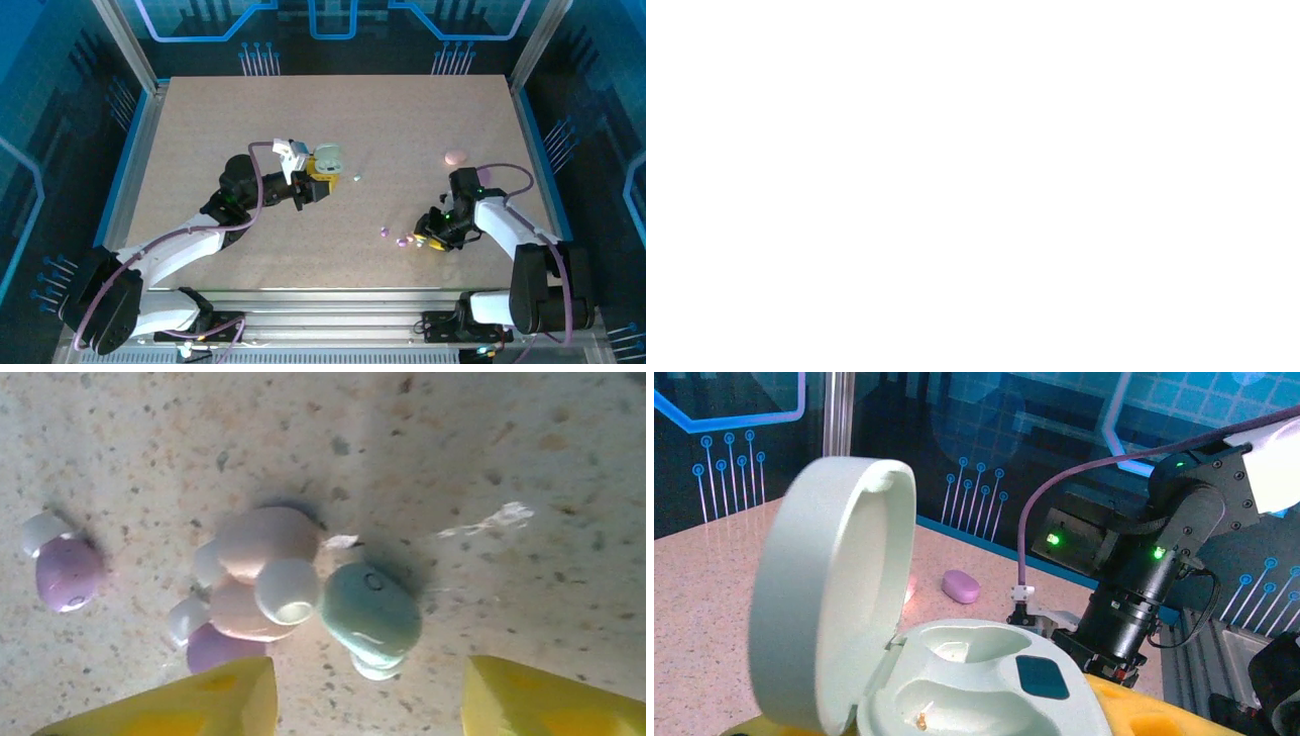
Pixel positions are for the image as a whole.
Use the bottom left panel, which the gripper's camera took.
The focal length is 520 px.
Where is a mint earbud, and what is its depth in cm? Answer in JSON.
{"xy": [371, 616], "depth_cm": 9.4}
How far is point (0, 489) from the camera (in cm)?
14.9
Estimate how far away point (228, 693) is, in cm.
7.5
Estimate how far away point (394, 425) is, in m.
0.089
